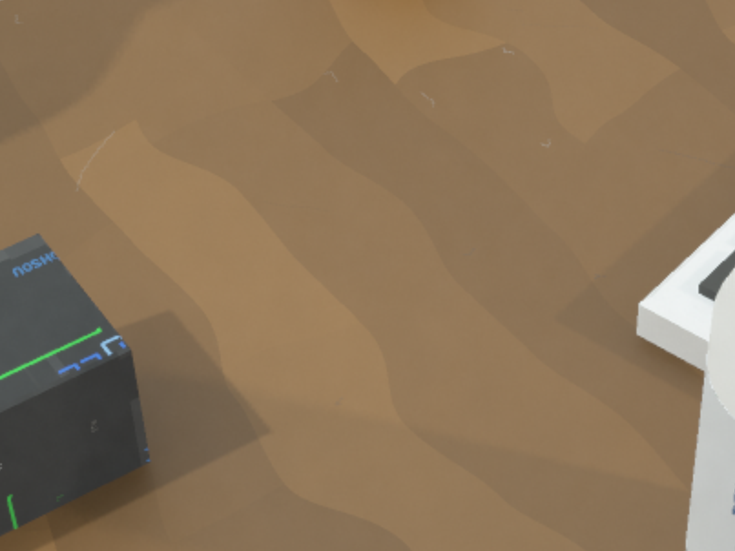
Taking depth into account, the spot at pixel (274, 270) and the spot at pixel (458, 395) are 2.4 inches apart.
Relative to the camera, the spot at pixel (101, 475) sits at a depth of 18.8 inches.
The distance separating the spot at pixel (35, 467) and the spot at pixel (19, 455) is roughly 0.3 inches.
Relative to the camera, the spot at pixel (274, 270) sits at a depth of 20.8 inches.
